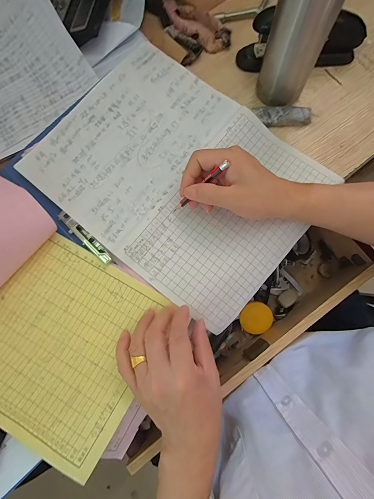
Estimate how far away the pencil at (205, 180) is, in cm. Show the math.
Edges: (175, 208), (229, 161)
True span parallel to the image plane: about 8.1 cm
Apparent span = sqrt((229 - 175)^2 + (208 - 161)^2) = 72 px
Focal length: about 260 px
Depth = focal length * true span / apparent span = 260 * 8.1 / 72 = 29.2 cm
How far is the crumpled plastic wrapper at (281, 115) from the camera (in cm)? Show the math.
Edges: (252, 112), (311, 112)
True span parallel to the image plane: about 8.1 cm
Apparent span = 311 - 252 = 59 px
Depth = focal length * true span / apparent span = 260 * 8.1 / 59 = 35.7 cm
